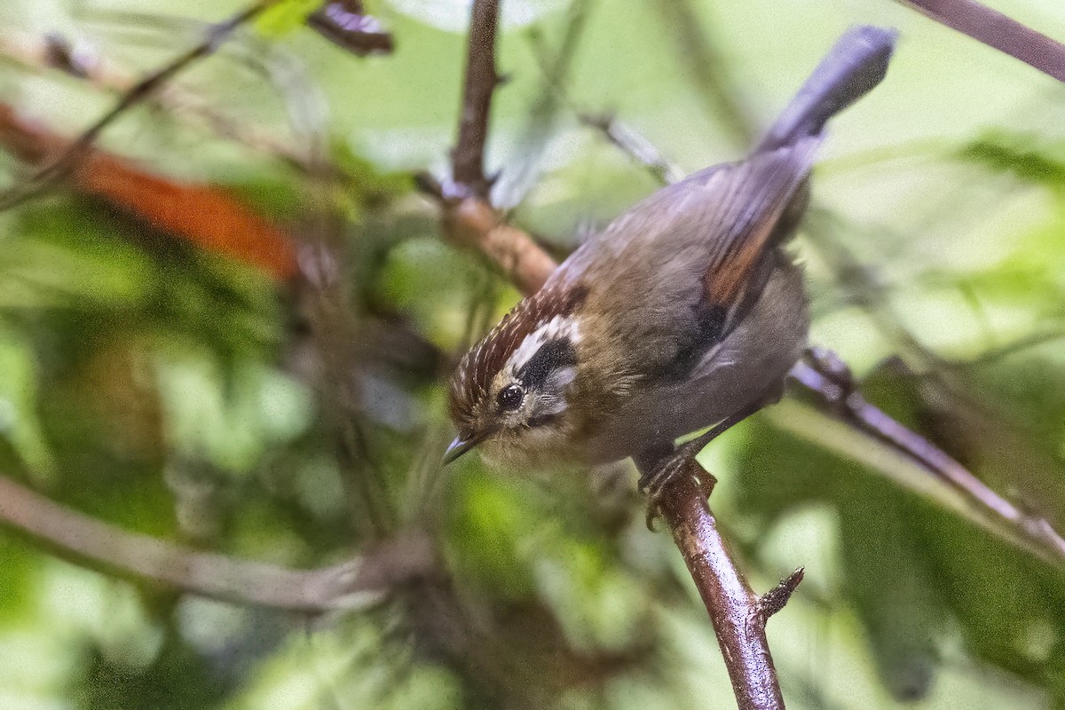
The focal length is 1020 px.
the bird @ [665, 303] distance from lens (m): 0.168
true width of the bird @ [665, 303] (m): 0.039
